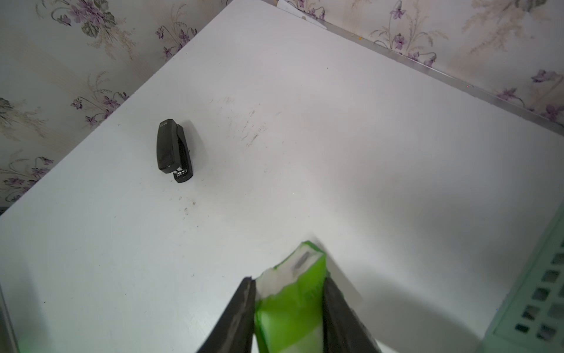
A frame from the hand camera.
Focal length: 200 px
Q1. How far is the spot at pixel (92, 210) from me, looking through this camera?
A1. About 34.4 cm

Q2. Report the depth value at the spot at pixel (168, 201).
A2. About 32.4 cm

Q3. Say the depth of the spot at pixel (406, 88).
A3. About 32.4 cm

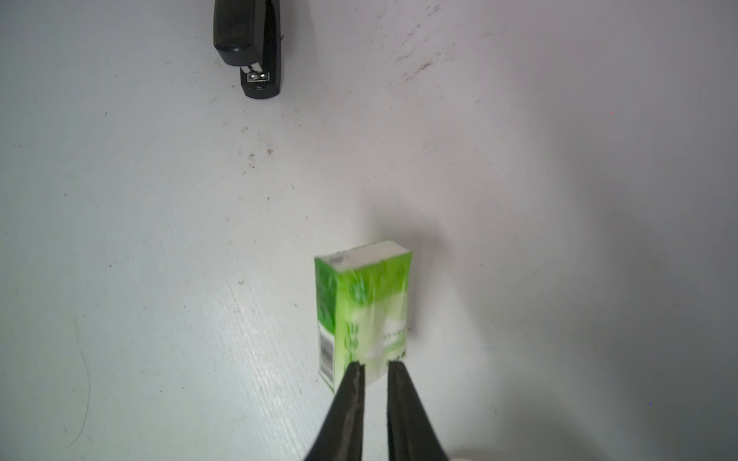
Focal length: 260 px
Q4. How far is the spot at pixel (534, 84) from me, looking through this camera?
A4. About 20.7 cm

Q5. Report the depth value at the spot at pixel (640, 223).
A5. About 19.3 cm

Q6. Say the depth of the spot at pixel (436, 183).
A6. About 20.0 cm

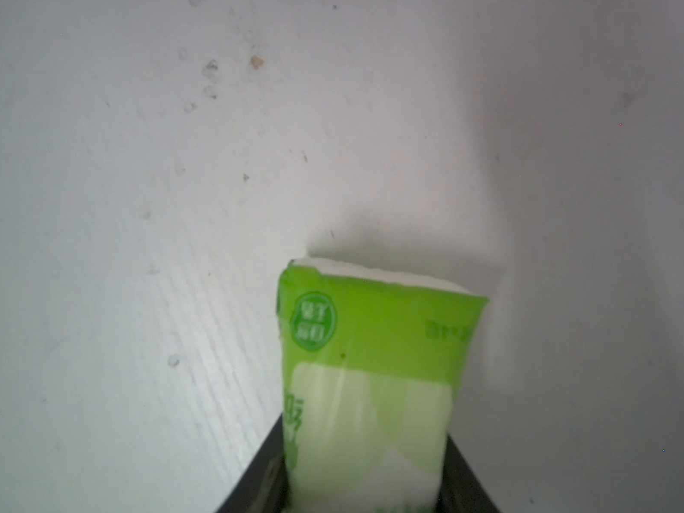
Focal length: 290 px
Q7. How far is the spot at pixel (269, 394) from me, looking through this camera?
A7. About 9.9 cm

Q8. Report the depth value at the spot at pixel (223, 272).
A8. About 9.8 cm

Q9. Say the depth of the spot at pixel (445, 130).
A9. About 9.6 cm

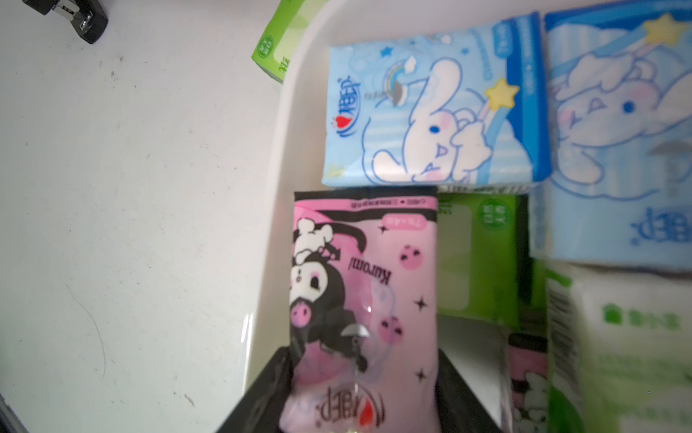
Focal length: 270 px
Q10. How far is the spot at pixel (669, 372) from me, looking through this camera?
A10. About 6.4 cm

Q11. Report the depth value at the spot at pixel (454, 372).
A11. About 8.2 cm

Q12. Say the depth of the spot at pixel (90, 177).
A12. About 24.1 cm

